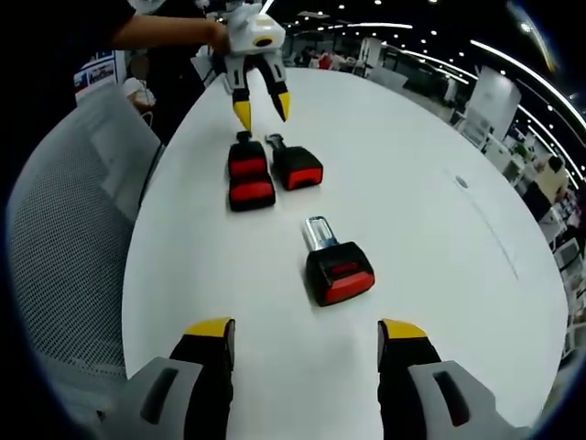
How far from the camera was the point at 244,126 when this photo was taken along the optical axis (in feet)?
0.868

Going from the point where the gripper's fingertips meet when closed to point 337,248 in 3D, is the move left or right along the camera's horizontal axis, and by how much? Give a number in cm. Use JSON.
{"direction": "right", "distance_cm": 2.9}

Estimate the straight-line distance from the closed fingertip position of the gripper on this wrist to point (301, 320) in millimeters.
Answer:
32

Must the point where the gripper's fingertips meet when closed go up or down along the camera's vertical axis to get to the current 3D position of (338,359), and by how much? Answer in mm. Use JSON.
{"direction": "down", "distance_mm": 48}

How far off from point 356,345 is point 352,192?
19.2cm

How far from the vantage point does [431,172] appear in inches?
13.04

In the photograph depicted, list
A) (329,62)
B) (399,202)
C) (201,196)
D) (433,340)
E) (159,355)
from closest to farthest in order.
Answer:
1. (159,355)
2. (433,340)
3. (201,196)
4. (399,202)
5. (329,62)

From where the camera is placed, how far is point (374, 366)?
0.420ft

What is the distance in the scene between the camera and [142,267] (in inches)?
6.31

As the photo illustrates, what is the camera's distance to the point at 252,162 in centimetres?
23.3

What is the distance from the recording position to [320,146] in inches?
12.85

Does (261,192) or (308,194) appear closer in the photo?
(261,192)

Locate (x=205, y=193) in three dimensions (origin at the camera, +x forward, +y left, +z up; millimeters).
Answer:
(233, 122, 44)

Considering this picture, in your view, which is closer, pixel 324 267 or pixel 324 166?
pixel 324 267

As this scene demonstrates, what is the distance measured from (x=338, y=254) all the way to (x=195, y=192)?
0.659 feet

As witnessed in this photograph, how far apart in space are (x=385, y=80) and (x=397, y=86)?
6.64 inches

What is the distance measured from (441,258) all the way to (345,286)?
162 mm

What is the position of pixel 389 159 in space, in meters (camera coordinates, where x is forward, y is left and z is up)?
(0.331, -0.176, 0.132)

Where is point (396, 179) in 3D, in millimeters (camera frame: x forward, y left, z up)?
(292, -166, 81)

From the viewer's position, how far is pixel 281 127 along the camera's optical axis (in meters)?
0.365

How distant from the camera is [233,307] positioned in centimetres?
15.3

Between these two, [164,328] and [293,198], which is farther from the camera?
[293,198]

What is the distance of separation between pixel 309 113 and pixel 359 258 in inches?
16.84

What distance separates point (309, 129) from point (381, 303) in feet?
1.143

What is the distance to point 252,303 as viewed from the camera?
0.517 ft

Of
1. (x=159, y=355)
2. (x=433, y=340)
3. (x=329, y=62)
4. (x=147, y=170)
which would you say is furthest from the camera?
(x=329, y=62)

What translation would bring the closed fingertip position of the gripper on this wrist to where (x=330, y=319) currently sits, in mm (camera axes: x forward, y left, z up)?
(29, -23, -18)
